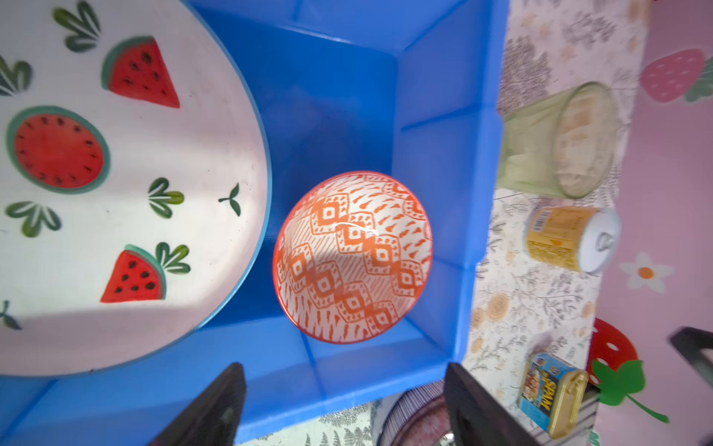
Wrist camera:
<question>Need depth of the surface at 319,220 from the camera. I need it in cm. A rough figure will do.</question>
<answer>That's 18 centimeters.</answer>
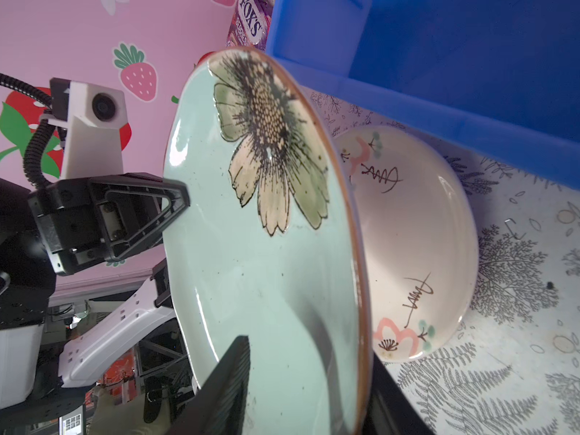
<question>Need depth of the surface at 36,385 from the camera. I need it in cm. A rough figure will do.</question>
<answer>That's 37 centimeters.</answer>
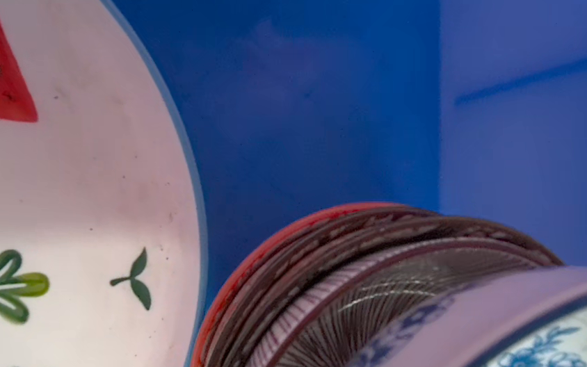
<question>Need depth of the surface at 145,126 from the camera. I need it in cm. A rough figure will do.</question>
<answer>That's 15 centimeters.</answer>
